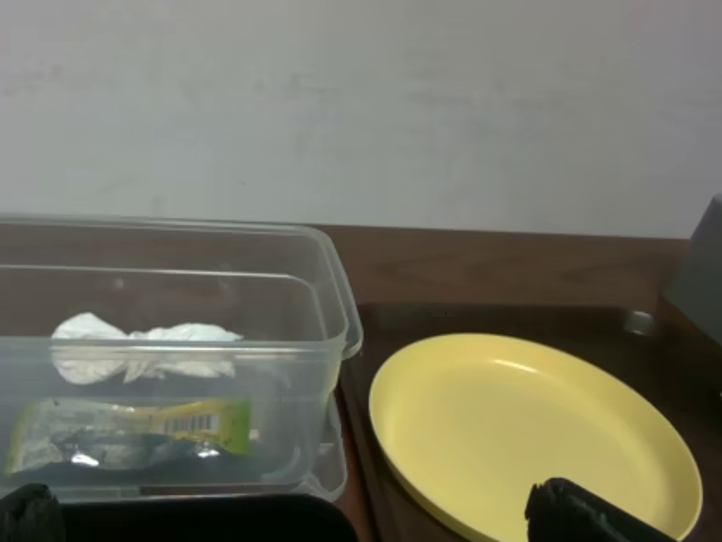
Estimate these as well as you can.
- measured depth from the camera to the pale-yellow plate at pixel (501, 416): 36.1 centimeters.
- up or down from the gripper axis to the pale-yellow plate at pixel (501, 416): Down.
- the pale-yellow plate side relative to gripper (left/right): Right.
